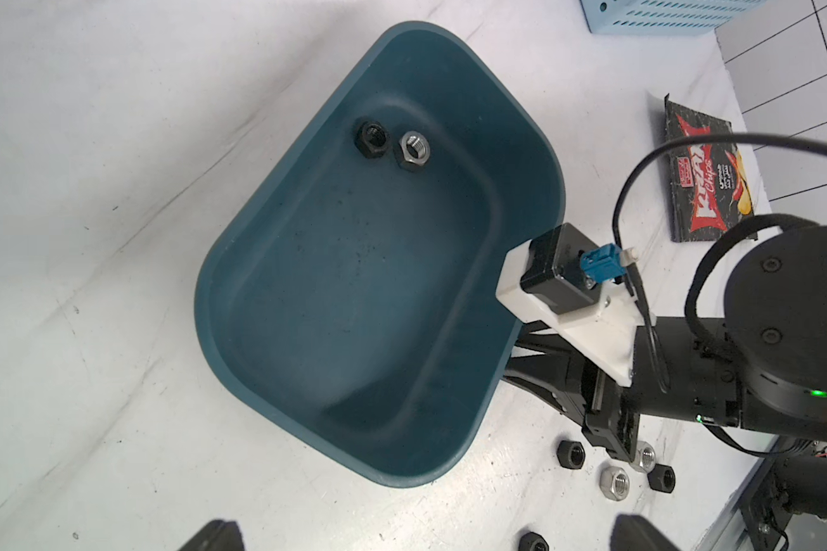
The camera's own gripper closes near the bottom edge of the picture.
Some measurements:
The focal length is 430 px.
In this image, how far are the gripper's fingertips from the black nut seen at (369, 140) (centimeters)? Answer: Around 25.4 cm, I'd say.
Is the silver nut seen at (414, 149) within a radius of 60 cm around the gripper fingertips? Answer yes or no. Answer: Yes
